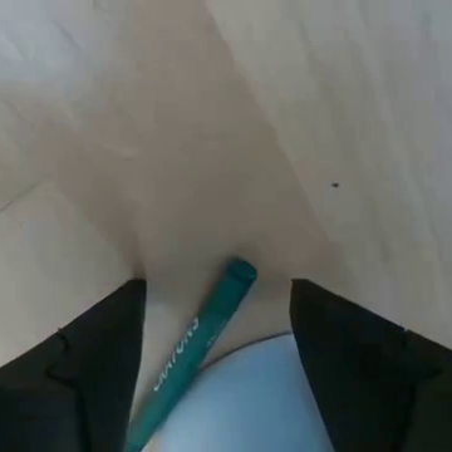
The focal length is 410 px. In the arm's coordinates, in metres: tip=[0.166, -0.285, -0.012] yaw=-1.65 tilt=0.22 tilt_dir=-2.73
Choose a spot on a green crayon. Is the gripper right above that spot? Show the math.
Green crayon: pixel (197, 338)
Going straight down, the gripper lands at: (219, 300)
Error right in the image ≈ -0.006 m
Error up in the image ≈ -0.009 m
Image right, in the arm's axes = (cos(yaw), sin(yaw)) = (cos(-1.65), sin(-1.65)) = (-0.079, -0.997)
Image up, in the arm's axes = (-sin(yaw), cos(yaw)) = (0.997, -0.079)
Move = error right × image right + error up × image up = -0.006 × (-0.079, -0.997) + (-0.009) × (0.997, -0.079) = (-0.008, 0.007) m
Goal = tip + move = (0.166, -0.285) + (-0.008, 0.007) = (0.158, -0.278) m
Length of the move = √((-0.008)² + 0.007²) = 0.011 m
Lined up (within 0.02 m)? 0.011 < 0.02, so yes
